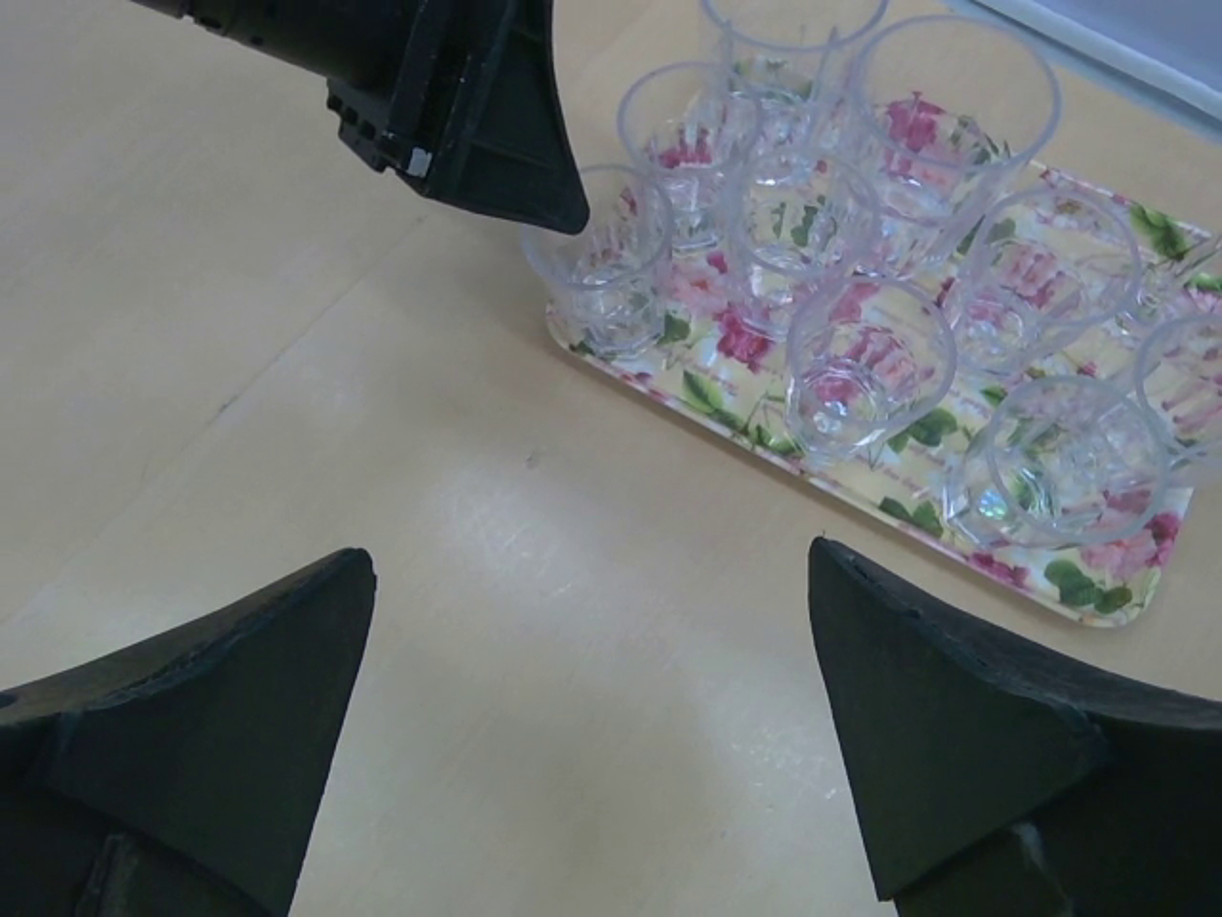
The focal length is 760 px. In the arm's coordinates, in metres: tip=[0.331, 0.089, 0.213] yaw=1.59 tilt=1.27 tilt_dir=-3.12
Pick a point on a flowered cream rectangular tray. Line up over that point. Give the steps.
Flowered cream rectangular tray: pixel (711, 371)
Going straight down, the gripper lands at: (614, 680)
Offset right in the picture ≈ 0.049 m
Offset up in the picture ≈ 0.142 m
Picture right, in the arm's axes = (cos(yaw), sin(yaw)) = (cos(1.59), sin(1.59)) = (-0.019, 1.000)
Picture up, in the arm's axes = (-sin(yaw), cos(yaw)) = (-1.000, -0.019)
Move = offset right × picture right + offset up × picture up = 0.049 × (-0.019, 1.000) + 0.142 × (-1.000, -0.019) = (-0.143, 0.046) m
New position = tip + move = (0.331, 0.089) + (-0.143, 0.046) = (0.188, 0.135) m
Length of the move = √((-0.143)² + 0.046²) = 0.150 m
Lined up before the move (within 0.02 m)? 0.150 ≥ 0.02, so no
